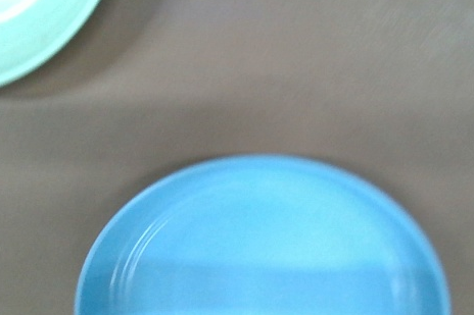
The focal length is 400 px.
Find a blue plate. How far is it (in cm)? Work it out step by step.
Pixel: (252, 241)
Opposite edges: (82, 273), (442, 273)
Size in pixels = 442 - 82 = 360 px
True size ~ 19.0 cm
Depth = focal length * true size / size in pixels = 400 * 19.0 / 360 = 21.1 cm
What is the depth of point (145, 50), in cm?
19.5
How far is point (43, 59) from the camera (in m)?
0.179
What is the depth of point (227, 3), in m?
0.188
